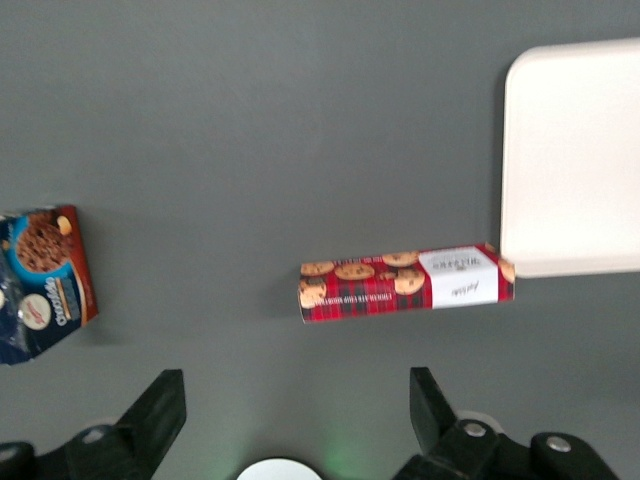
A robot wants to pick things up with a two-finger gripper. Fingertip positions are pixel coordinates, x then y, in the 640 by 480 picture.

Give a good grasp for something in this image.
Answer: [[406, 249], [420, 317]]

